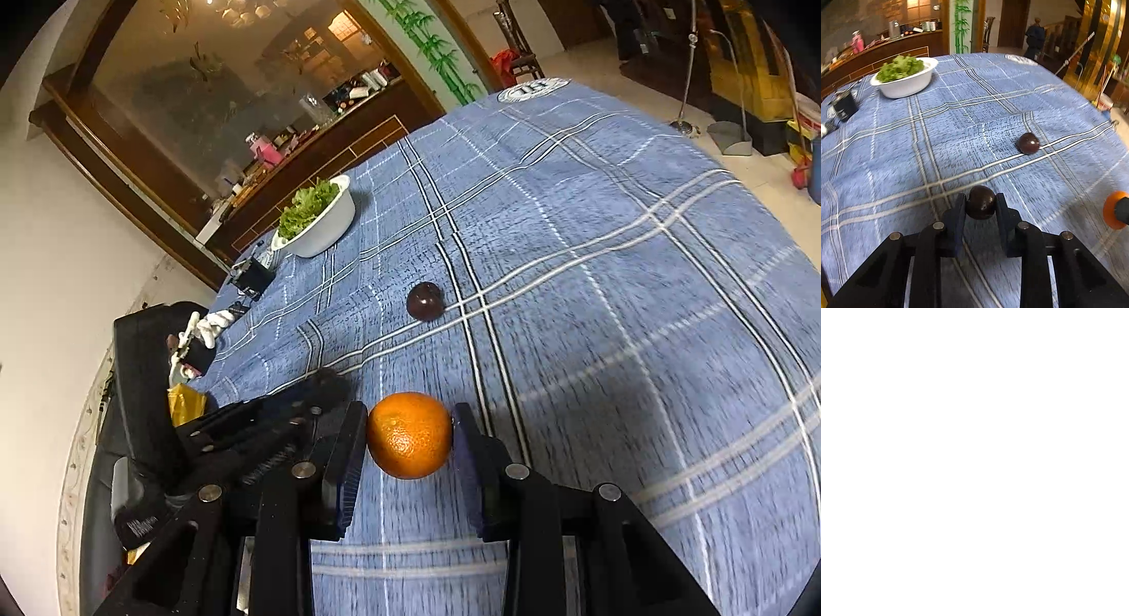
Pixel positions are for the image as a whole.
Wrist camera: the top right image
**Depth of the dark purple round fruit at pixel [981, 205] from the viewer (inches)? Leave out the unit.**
4.2

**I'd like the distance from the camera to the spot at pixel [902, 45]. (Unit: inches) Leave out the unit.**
26.1

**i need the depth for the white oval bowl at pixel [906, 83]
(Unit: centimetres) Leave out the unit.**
22.3

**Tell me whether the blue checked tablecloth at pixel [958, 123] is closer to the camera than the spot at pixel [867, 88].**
Yes

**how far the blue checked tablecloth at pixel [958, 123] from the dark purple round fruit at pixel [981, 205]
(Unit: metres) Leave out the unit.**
0.133

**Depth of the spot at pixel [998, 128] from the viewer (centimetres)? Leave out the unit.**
19.6

